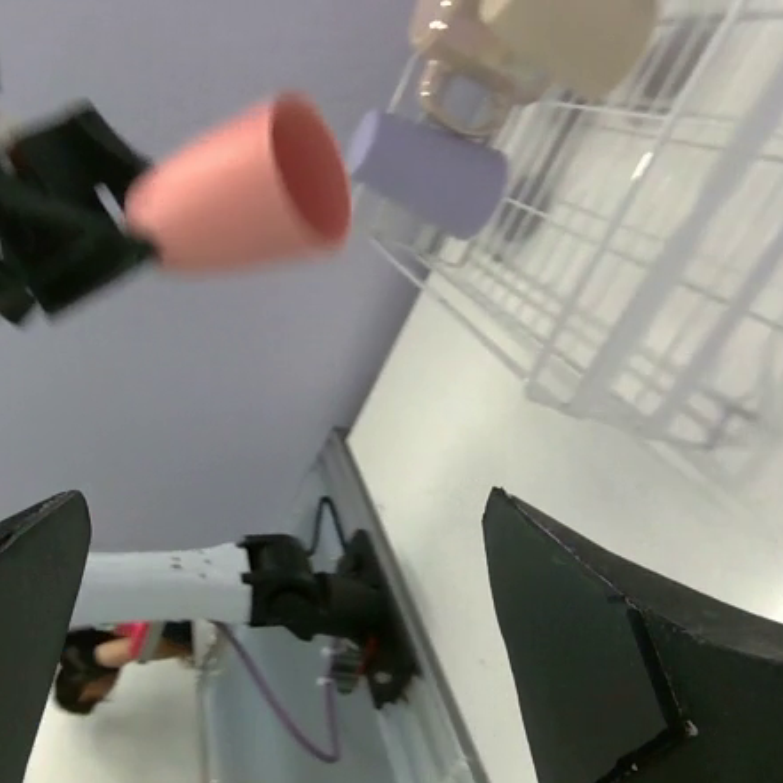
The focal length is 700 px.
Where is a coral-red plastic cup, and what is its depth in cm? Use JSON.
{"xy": [256, 192], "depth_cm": 31.0}
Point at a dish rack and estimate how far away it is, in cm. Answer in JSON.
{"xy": [663, 274], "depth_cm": 34.4}
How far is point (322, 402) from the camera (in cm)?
93.1
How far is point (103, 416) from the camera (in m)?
0.88
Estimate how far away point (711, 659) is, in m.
0.07
